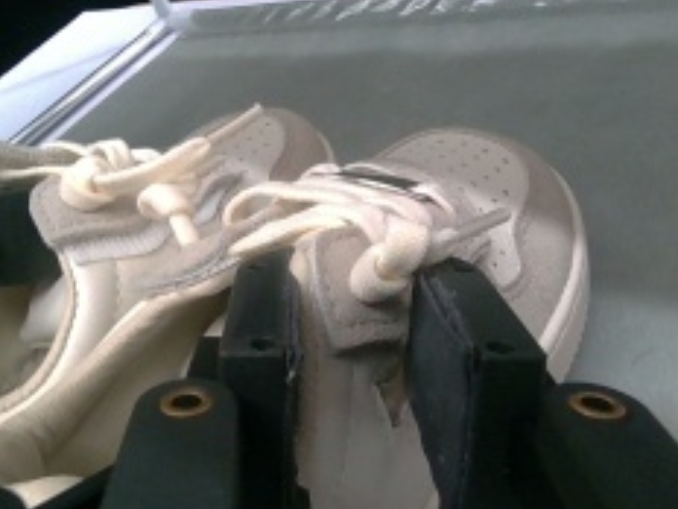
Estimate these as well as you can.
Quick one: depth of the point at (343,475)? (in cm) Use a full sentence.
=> The scene depth at the point at (343,475) is 9.4 centimeters.
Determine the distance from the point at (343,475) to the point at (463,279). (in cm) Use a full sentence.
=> The distance of the point at (343,475) from the point at (463,279) is about 3.4 centimeters.
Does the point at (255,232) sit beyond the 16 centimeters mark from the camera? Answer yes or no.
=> no
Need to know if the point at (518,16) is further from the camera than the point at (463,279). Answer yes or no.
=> yes
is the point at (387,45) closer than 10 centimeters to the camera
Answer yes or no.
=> no
